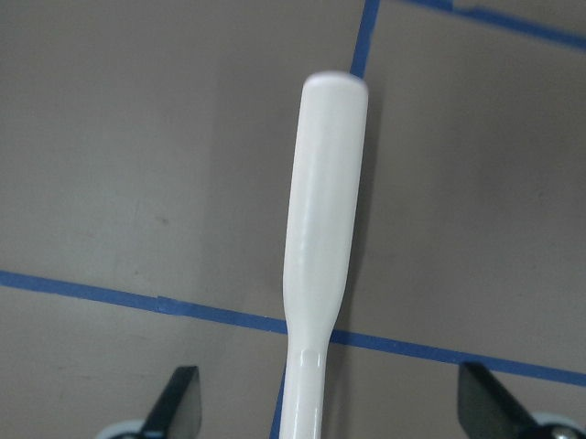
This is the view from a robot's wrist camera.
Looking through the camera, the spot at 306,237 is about 23.9 centimeters away.
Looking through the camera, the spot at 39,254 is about 28.5 centimeters away.
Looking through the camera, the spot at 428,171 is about 30.0 centimeters away.
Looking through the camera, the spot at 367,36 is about 28.7 centimeters away.
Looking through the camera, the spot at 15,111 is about 27.5 centimeters away.
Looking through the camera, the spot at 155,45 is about 27.8 centimeters away.
